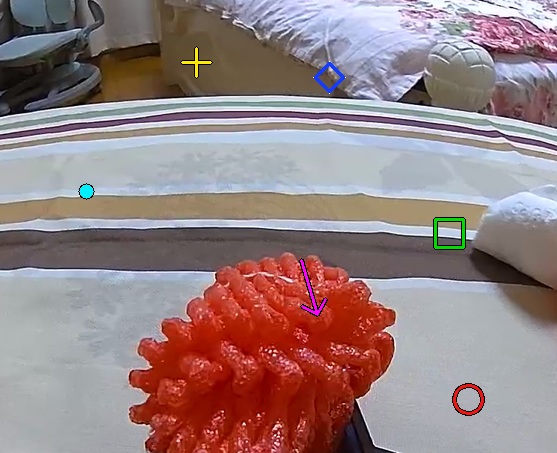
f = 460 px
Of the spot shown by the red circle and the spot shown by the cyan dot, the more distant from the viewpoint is the spot shown by the cyan dot.
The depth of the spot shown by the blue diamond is 632 millimeters.
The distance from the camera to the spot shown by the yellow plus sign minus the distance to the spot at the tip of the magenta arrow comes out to 1573 millimeters.
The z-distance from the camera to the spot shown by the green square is 210 millimeters.
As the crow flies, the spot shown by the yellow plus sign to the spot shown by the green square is 1632 millimeters.
